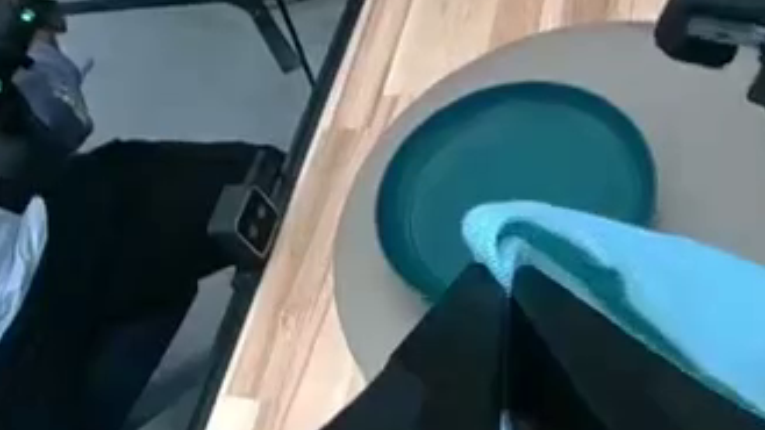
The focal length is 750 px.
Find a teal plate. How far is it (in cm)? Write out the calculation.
Position in the image: (531, 142)
Edges: (378, 222), (639, 131)
Apparent span = sqrt((639 - 378)^2 + (222 - 131)^2) = 276 px
Physical span: about 19.5 cm
Depth = focal length * physical span / apparent span = 750 * 19.5 / 276 = 53.0 cm
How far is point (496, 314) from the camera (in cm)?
8.6
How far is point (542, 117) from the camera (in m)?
0.569
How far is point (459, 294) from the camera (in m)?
0.092
